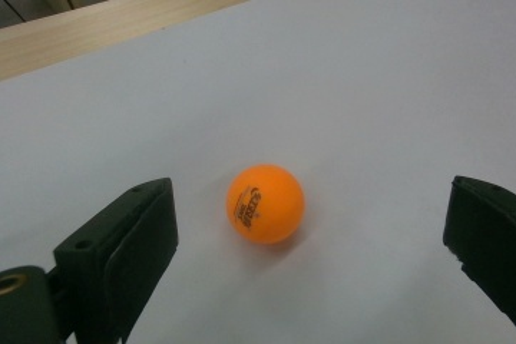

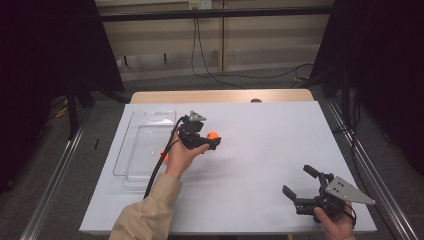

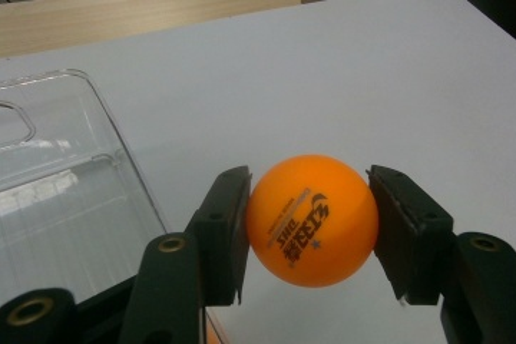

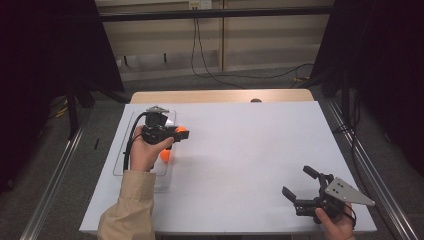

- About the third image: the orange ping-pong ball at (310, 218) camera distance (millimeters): 81
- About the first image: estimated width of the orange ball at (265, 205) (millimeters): 37
